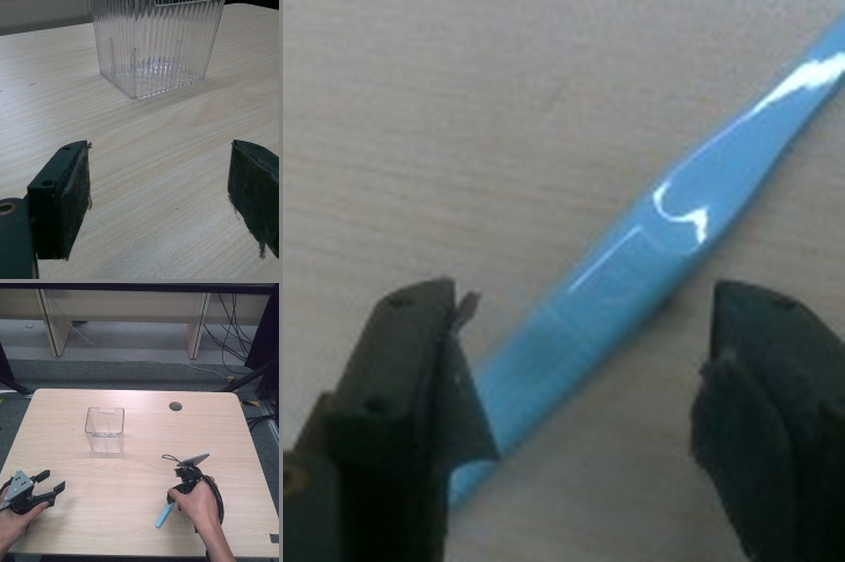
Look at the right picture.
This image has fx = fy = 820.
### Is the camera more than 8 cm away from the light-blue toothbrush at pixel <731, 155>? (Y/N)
Y.

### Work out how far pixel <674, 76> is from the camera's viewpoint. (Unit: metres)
0.117

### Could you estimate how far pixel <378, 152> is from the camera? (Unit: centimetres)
12.7

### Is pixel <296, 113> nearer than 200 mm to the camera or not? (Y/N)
Y.

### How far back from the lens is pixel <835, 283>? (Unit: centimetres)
11.6

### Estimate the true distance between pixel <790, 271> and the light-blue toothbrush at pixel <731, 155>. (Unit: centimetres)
1.9

